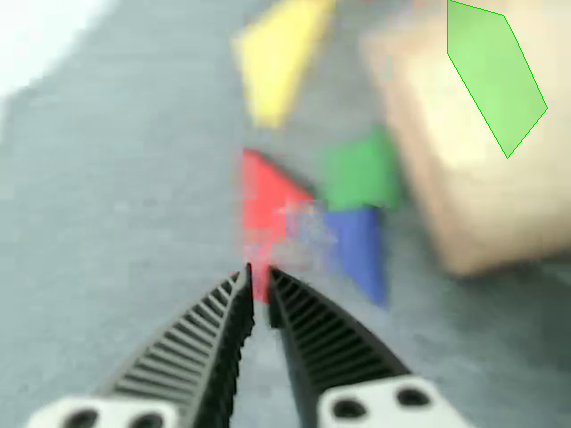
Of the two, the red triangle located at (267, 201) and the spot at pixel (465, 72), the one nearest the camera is the spot at pixel (465, 72).
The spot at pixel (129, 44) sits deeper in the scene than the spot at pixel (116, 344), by 79mm.
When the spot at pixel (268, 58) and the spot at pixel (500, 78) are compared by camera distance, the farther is the spot at pixel (268, 58).
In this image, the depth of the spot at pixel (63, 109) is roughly 382mm.
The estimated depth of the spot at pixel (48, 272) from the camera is 329mm.
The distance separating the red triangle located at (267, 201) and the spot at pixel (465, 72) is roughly 119mm.
